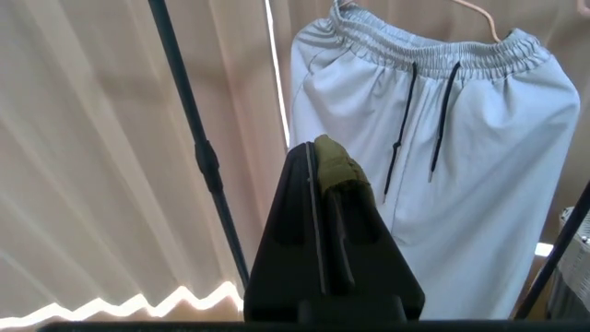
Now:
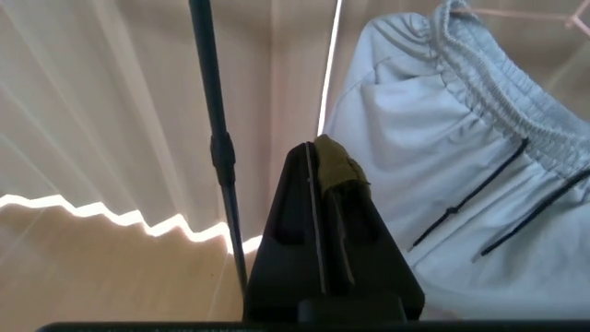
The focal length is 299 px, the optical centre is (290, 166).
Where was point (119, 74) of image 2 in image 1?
[105, 149]
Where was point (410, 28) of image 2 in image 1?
[320, 28]
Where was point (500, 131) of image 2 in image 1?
[399, 69]
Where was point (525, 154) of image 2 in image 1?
[420, 76]
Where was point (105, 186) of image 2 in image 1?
[102, 275]
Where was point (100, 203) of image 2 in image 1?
[99, 298]
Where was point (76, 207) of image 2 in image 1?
[72, 310]
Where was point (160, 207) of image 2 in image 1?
[162, 282]
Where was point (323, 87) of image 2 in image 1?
[280, 110]
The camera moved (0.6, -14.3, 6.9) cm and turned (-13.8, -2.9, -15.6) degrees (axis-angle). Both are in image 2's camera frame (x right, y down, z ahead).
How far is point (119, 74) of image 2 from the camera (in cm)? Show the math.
In image 1: (105, 149)
Lens distortion: small
Corrected for the turn = (105, 149) rotated by (13.8, 2.9, 15.6) degrees = (136, 27)
Disparity in y = 27 - 74 = -47 px
Pixels from centre = 27 - 166 = -139 px
Depth = (focal length × move down - pixels from centre × move ahead) / disparity = (299 × (-14.3) - (-139) × 6.9) / (-47) = (-4275.7 - (-959.1)) / (-47) = -3316.6 / (-47) = 70.6 cm
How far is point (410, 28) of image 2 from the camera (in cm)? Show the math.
In image 1: (320, 28)
Lens distortion: small
Corrected for the turn = (320, 28) rotated by (13.8, 2.9, 15.6) degrees = (394, -55)
Disparity in y = -55 - 28 = -83 px
Pixels from centre = -55 - 166 = -221 px
Depth = (focal length × move down - pixels from centre × move ahead) / disparity = (299 × (-14.3) - (-221) × 6.9) / (-83) = (-4275.7 - (-1524.9)) / (-83) = -2750.8 / (-83) = 33.1 cm
